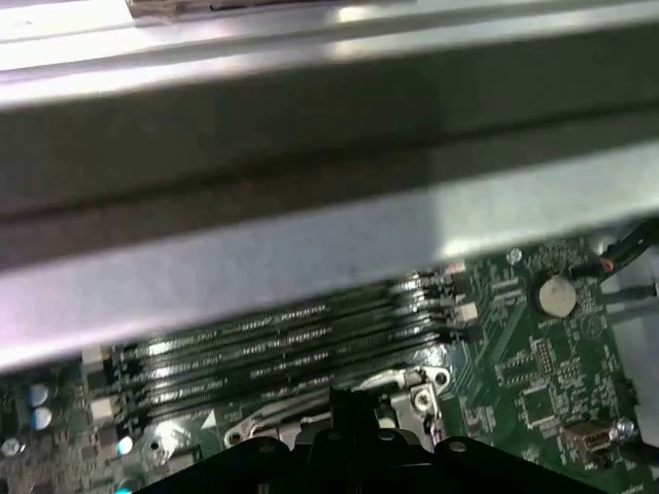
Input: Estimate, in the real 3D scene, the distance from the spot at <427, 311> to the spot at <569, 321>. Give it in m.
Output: roughly 0.078 metres
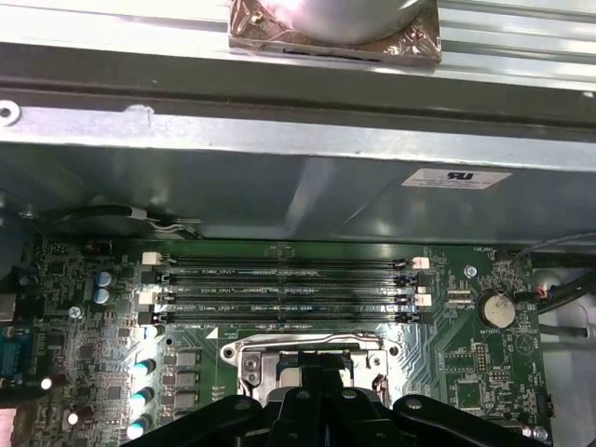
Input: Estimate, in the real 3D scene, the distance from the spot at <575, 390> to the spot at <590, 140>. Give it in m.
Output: roughly 0.235 metres
